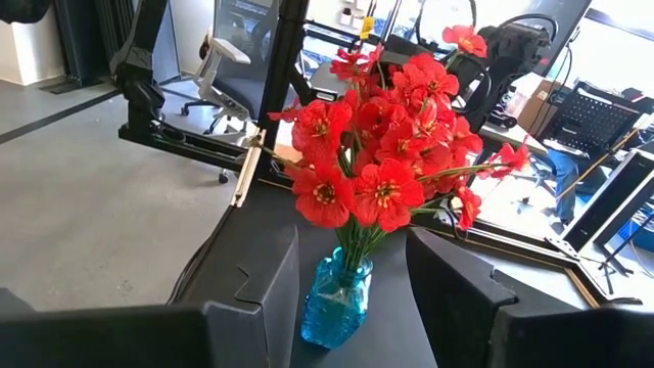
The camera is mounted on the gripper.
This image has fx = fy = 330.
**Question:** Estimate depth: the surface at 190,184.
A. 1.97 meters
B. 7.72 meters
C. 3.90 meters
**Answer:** A

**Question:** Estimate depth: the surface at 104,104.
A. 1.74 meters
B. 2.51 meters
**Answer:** B

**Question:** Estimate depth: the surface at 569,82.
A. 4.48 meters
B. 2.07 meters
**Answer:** B

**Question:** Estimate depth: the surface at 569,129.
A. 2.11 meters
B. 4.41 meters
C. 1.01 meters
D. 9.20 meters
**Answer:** A

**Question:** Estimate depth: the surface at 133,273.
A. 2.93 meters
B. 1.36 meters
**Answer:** B

